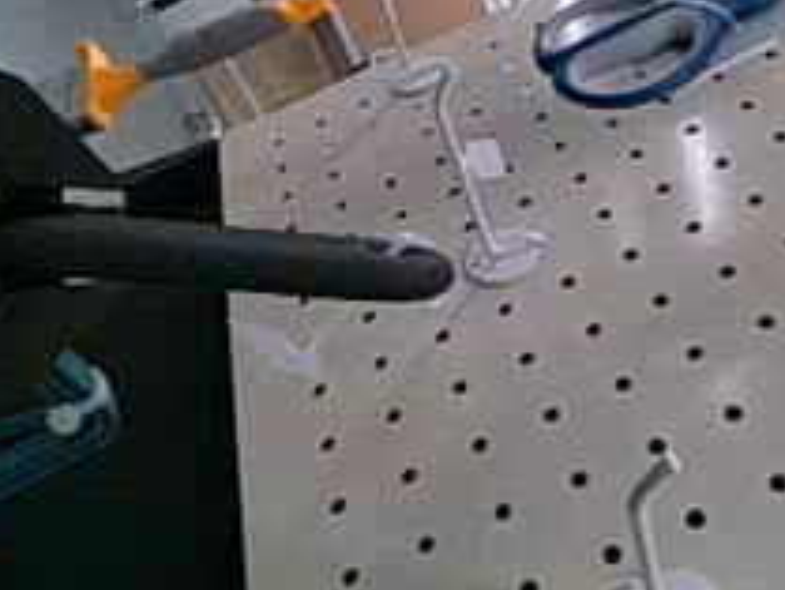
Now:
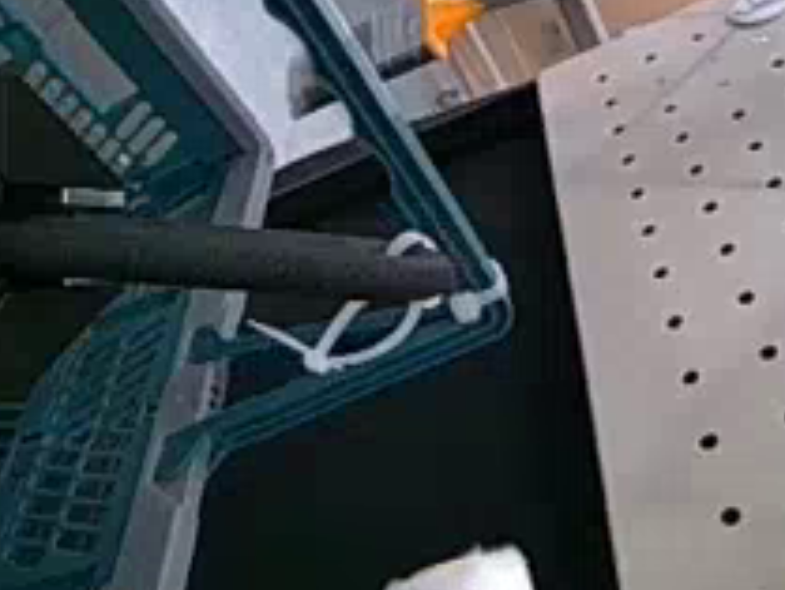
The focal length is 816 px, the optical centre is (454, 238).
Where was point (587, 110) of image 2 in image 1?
[261, 176]
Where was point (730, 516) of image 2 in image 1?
[350, 577]
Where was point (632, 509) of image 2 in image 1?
[268, 579]
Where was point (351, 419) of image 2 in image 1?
[11, 511]
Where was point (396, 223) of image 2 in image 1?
hidden
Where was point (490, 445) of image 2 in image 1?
[149, 525]
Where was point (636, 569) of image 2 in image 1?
out of view
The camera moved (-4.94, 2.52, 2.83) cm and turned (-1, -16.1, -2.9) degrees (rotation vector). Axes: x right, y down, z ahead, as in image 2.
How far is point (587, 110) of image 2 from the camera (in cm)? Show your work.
Match in image 1: (261, 176)
Lens distortion: small
Corrected for the turn = (261, 176) rotated by (1, 16.1, 2.9) degrees = (497, 160)
Parallax in x = 497 − 587 = -90 px
Pixels from centre = 497 − 454 = 43 px
Depth = (focal length × move right − pixels from centre × move ahead) / parallax = (816 × (-4.94) − 43 × 2.83) / (-90) = (-4031.04 − 121.69) / (-90) = -4152.73 / (-90) = 46.1 cm
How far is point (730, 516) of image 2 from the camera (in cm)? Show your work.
Match in image 1: (350, 577)
Lens distortion: small
Corrected for the turn = (350, 577) rotated by (1, 16.1, 2.9) degrees = (564, 561)
Parallax in x = 564 − 730 = -166 px
Pixels from centre = 564 − 454 = 110 px
Depth = (focal length × move right − pixels from centre × move ahead) / parallax = (816 × (-4.94) − 110 × 2.83) / (-166) = (-4031.04 − 311.3) / (-166) = -4342.34 / (-166) = 26.2 cm
